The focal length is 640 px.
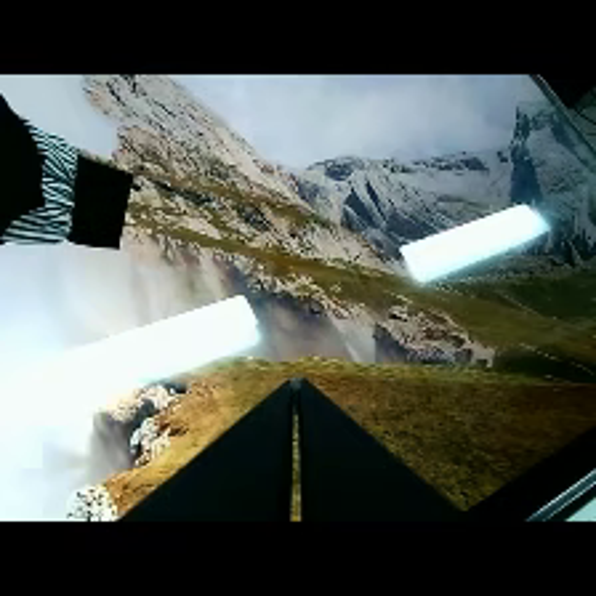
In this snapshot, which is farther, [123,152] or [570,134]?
[570,134]

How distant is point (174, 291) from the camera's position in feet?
2.288

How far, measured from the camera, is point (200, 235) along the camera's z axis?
748mm

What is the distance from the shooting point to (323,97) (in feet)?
3.072

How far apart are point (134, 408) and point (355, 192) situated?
0.428m

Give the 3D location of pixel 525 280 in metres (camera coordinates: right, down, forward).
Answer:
(0.342, -0.037, 0.884)

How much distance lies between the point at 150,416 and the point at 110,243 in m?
0.204

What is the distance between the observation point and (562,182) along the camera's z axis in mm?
1017

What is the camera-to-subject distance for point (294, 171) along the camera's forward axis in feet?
2.771

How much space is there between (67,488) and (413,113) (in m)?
0.737

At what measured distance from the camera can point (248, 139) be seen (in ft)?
2.786

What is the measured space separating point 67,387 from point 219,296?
19.3cm

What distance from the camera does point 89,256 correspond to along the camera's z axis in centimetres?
68.4

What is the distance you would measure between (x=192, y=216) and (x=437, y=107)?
47.8 cm

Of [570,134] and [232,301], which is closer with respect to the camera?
[232,301]

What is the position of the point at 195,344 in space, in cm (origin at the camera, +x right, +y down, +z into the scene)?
(-8.7, 3.9, 67.5)

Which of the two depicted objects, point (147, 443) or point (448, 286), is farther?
point (448, 286)

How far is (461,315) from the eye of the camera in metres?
0.816

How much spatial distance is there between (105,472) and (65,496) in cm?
3.9

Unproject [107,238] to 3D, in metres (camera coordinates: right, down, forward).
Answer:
(-0.187, -0.076, 0.702)

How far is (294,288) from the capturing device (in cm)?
75.2
